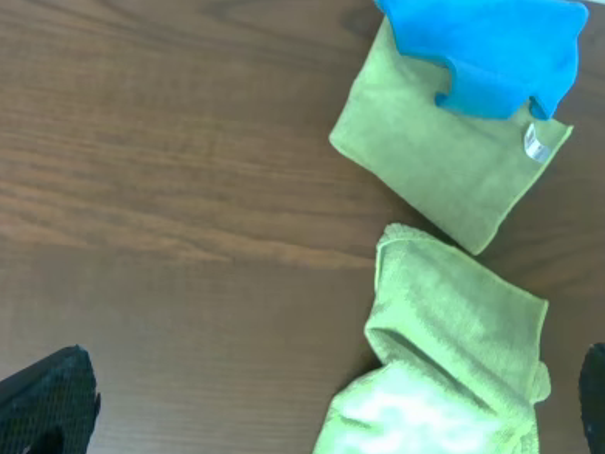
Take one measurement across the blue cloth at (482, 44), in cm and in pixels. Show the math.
Real span ≈ 20.5 cm
Edge pixels: (380, 7), (573, 78)
Span in pixels = √((573 − 380)² + (78 − 7)²) = 206 px
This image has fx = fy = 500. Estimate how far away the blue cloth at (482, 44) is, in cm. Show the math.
Depth = focal length × real span / span in pixels = 500 × 20.5 / 206 = 49.8 cm
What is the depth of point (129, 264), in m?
0.39
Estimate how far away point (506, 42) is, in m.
0.49
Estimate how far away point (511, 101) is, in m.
0.47
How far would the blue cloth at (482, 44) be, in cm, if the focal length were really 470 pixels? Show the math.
Depth = focal length × real span / span in pixels = 470 × 20.5 / 206 = 46.8 cm
